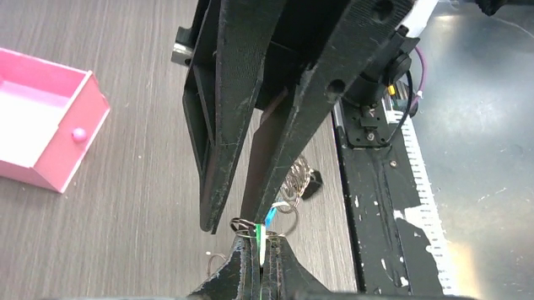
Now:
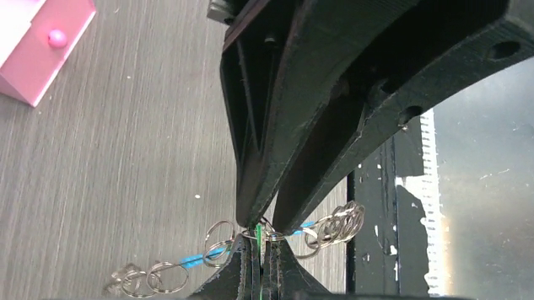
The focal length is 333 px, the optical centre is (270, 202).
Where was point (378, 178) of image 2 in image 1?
[376, 214]
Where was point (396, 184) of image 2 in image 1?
[396, 217]
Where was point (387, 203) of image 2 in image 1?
[390, 236]
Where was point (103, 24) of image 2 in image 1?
[116, 117]
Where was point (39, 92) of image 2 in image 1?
[65, 180]
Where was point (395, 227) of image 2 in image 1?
[402, 259]
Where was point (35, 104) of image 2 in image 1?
[62, 190]
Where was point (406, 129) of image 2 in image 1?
[395, 165]
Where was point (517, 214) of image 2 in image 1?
[525, 230]
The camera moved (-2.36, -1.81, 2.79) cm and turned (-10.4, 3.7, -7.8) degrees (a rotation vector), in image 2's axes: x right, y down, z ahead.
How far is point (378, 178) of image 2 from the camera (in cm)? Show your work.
Match in image 1: (376, 214)
Lens distortion: small
Corrected for the turn = (376, 214) rotated by (10.4, -3.7, 7.8) degrees = (355, 166)
Parallax in x = 355 - 378 = -23 px
Pixels from centre = 355 - 270 = 85 px
Depth = (focal length × move right - pixels from centre × move ahead) / parallax = (333 × (-2.36) - 85 × 2.79) / (-23) = (-785.88 - 237.15) / (-23) = -1023.03 / (-23) = 44.5 cm
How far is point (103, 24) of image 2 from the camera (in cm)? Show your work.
Match in image 1: (116, 117)
Lens distortion: small
Corrected for the turn = (116, 117) rotated by (10.4, -3.7, 7.8) degrees = (95, 20)
Parallax in x = 95 - 103 = -8 px, too small to triangulate
Depth ≈ 41.4 cm
